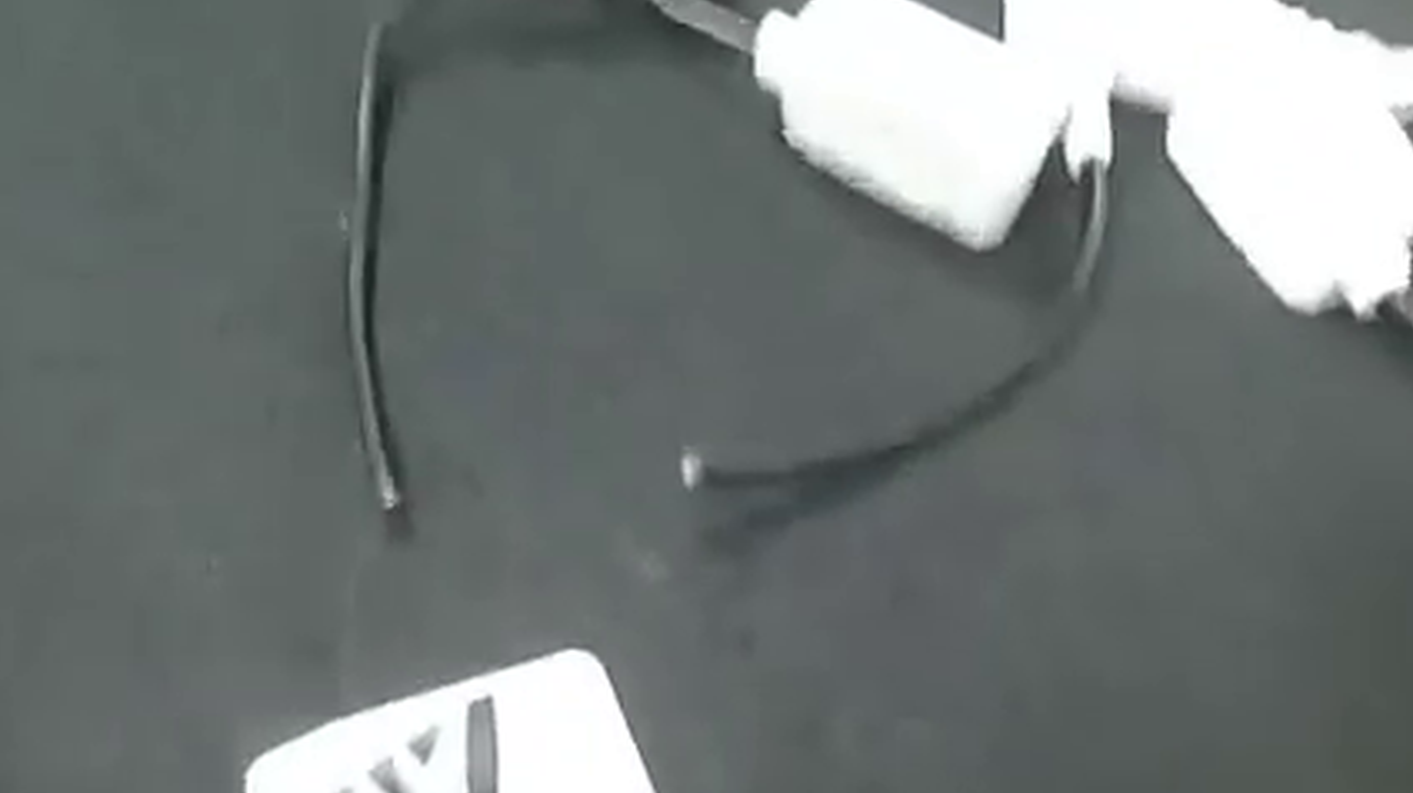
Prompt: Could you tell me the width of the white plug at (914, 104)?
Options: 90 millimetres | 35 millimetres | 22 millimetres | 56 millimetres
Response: 35 millimetres

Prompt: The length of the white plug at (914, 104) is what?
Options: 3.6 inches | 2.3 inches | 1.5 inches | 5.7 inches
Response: 2.3 inches

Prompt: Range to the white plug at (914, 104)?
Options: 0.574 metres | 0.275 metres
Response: 0.275 metres

